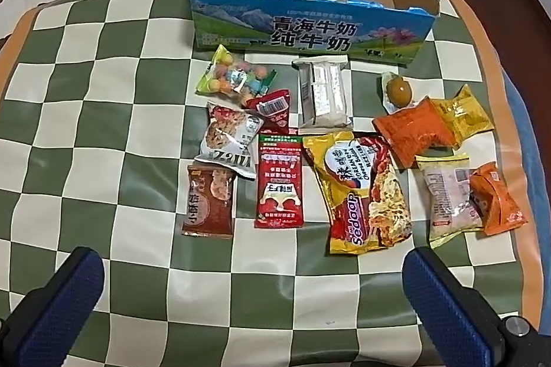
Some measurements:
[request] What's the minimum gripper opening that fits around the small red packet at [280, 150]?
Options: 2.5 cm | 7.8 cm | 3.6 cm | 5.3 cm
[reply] 5.3 cm
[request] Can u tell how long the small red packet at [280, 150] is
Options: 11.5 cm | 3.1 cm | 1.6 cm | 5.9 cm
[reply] 11.5 cm
